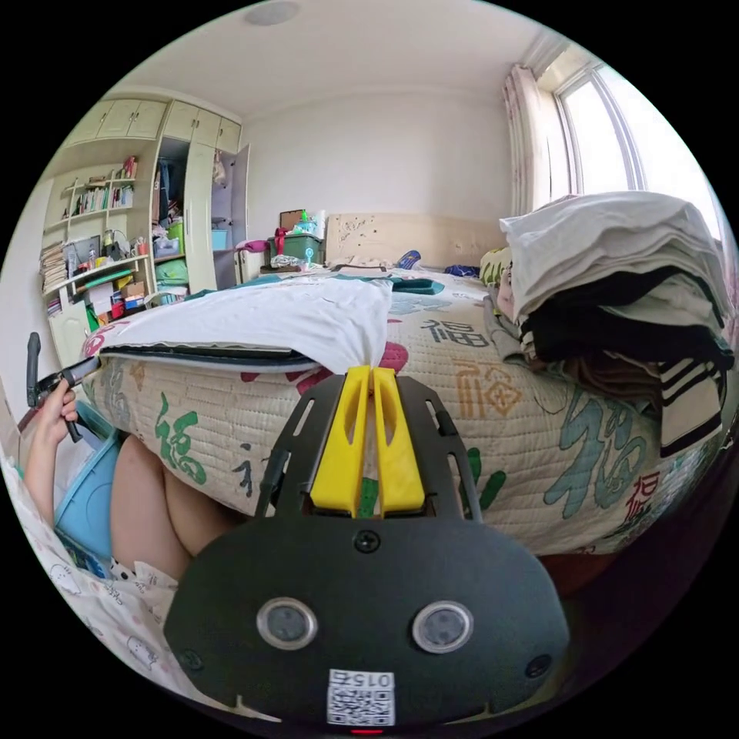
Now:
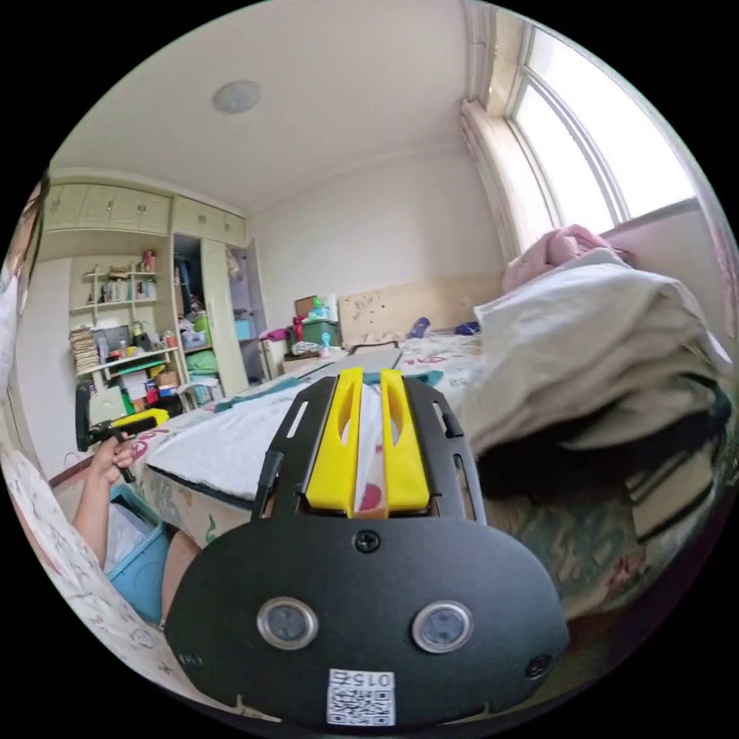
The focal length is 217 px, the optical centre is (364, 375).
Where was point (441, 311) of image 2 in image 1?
[434, 248]
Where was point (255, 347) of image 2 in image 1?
[230, 258]
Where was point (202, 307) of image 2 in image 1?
[179, 213]
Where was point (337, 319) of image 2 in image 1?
[323, 236]
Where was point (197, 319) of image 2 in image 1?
[172, 225]
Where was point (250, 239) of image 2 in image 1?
[243, 147]
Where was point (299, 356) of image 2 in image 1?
[276, 269]
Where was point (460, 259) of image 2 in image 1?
[463, 204]
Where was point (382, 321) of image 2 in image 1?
[371, 246]
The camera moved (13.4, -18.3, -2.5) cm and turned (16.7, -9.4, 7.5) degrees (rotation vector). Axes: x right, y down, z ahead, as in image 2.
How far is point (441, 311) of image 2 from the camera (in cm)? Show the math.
Same point in image 1: (434, 248)
Lens distortion: too large to triangulate
Estimated depth ≈ 296.5 cm
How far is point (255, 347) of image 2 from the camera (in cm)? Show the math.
Same point in image 1: (230, 258)
Lens distortion: too large to triangulate
Estimated depth ≈ 392.0 cm
